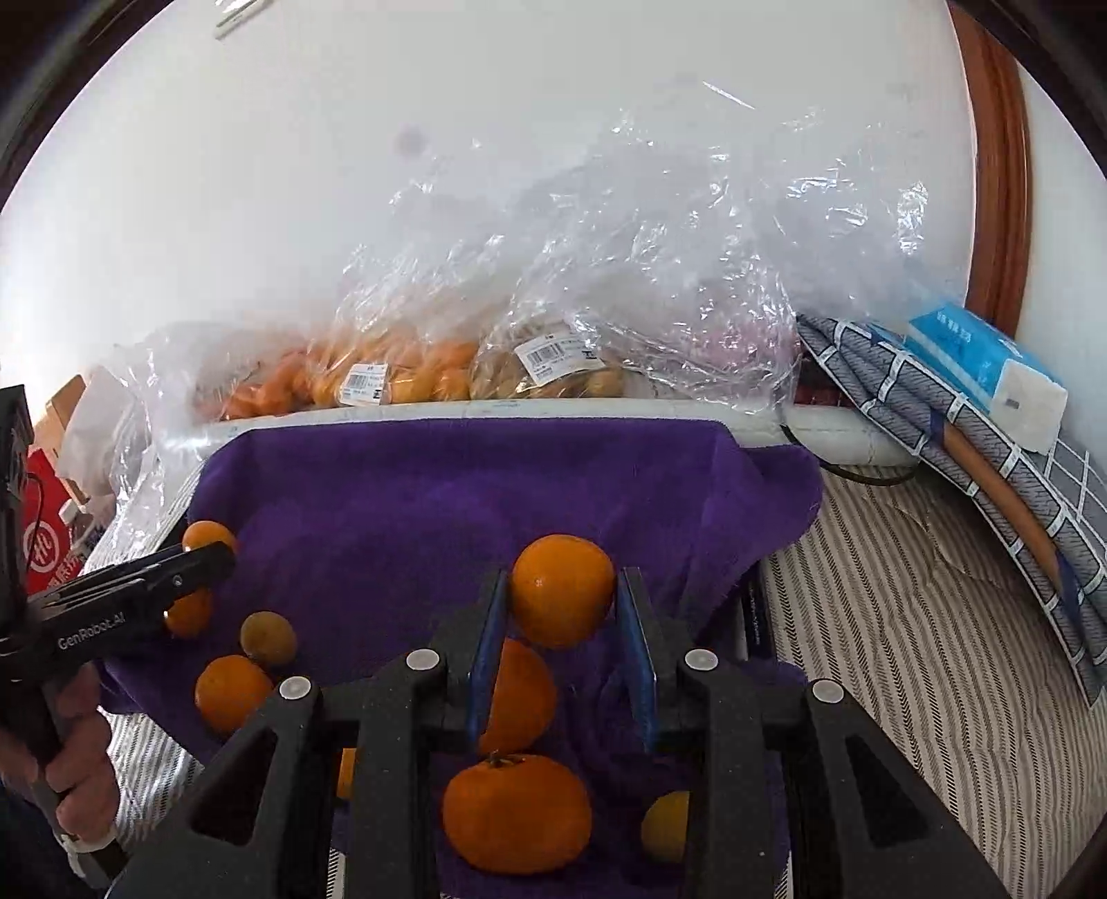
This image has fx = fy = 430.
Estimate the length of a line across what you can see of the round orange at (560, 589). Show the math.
Real size: about 3.2 cm
Edges: (549, 648), (571, 536)
Size in pixels = sqrt((571 - 549)^2 + (648 - 536)^2) = 114 px
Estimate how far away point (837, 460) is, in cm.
21.0
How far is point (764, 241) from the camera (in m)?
0.181
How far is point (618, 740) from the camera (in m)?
0.121
